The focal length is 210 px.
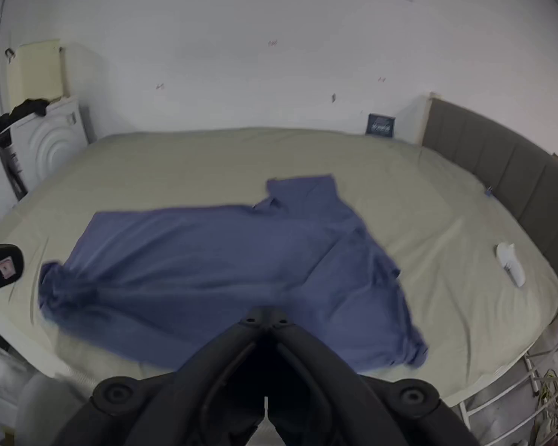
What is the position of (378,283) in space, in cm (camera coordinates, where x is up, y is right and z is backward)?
(-9.1, 14.8, -29.1)

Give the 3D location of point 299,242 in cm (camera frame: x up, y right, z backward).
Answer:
(-3.6, 3.8, -38.6)

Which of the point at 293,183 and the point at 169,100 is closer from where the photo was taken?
the point at 293,183

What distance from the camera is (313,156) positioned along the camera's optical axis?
72.8cm

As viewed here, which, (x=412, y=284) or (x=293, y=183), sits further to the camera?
(x=293, y=183)

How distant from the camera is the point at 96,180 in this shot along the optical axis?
559 mm

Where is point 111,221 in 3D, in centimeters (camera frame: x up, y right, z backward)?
(0.0, -39.7, -40.5)

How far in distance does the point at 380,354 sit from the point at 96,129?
1.84 m

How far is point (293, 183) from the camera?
1.770 feet

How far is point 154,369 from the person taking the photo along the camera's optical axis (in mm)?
201

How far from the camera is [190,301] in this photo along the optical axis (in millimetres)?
272

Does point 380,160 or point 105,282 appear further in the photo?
point 380,160

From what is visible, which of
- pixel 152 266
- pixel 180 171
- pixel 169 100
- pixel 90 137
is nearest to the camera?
pixel 152 266

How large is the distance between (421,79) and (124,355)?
1.62 m

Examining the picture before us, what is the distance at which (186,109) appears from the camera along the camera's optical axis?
104.0 centimetres

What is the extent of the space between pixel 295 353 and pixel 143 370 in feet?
0.86

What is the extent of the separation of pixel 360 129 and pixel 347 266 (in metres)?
1.07

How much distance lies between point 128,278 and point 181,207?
0.21 m

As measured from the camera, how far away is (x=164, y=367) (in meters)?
0.20

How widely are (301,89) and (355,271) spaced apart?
1.04 m

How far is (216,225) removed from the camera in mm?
414

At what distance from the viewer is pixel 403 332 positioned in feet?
0.70

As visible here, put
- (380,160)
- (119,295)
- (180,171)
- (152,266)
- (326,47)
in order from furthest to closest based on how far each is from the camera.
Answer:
(326,47) > (380,160) > (180,171) > (152,266) > (119,295)
